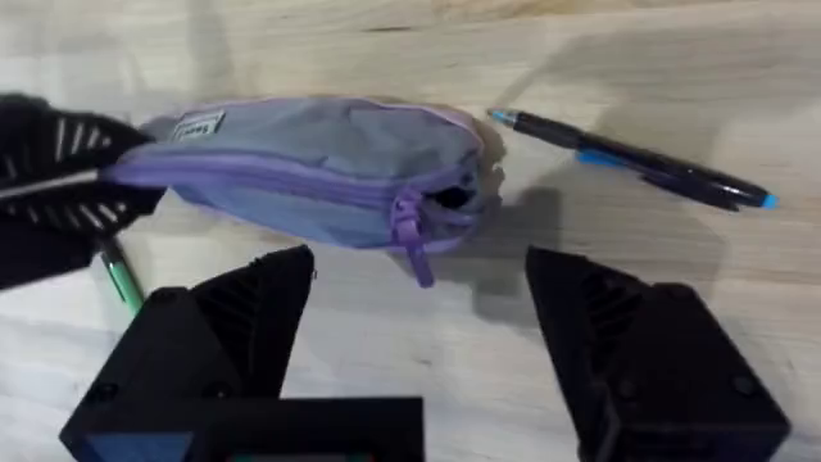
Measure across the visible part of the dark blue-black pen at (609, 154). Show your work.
True size ≈ 14.9 cm
Edge pixels: (489, 116), (773, 207)
Apparent size = √((773 - 489)² + (207 - 116)²) = 298 px
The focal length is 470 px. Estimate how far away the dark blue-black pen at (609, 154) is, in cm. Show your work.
Depth = focal length × true size / apparent size = 470 × 14.9 / 298 = 23.5 cm
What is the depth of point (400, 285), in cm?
31.0
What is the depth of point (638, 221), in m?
0.256
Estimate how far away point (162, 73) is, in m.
0.338
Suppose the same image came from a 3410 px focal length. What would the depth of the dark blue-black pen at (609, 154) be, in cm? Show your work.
Depth = focal length × true size / apparent size = 3410 × 14.9 / 298 = 170.5 cm
